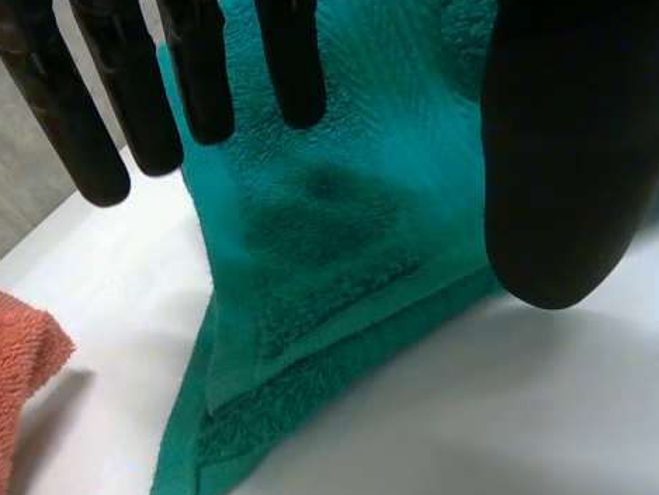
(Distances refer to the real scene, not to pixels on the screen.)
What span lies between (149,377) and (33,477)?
51 millimetres

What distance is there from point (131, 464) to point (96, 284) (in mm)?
160

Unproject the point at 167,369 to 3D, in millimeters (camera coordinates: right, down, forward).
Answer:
(-58, 43, 192)

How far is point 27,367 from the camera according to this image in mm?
175

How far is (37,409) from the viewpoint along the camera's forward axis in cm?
21.3

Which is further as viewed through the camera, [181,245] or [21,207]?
[21,207]

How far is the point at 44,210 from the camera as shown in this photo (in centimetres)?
58.4

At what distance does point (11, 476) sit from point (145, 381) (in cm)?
5.9

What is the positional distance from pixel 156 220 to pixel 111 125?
1.212 feet

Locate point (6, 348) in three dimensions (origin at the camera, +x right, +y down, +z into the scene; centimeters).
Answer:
(-10.6, 3.3, 17.2)

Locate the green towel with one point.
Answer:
(340,239)

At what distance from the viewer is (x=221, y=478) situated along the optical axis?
139 millimetres

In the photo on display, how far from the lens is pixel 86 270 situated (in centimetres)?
33.0

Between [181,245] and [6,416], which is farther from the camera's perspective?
[181,245]

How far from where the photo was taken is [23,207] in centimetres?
56.8

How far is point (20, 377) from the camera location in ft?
0.563

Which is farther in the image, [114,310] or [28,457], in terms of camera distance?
[114,310]

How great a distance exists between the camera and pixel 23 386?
0.172m
